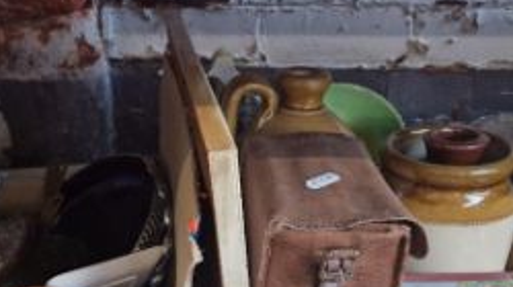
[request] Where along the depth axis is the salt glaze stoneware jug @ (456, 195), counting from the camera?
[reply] 93.7 centimeters
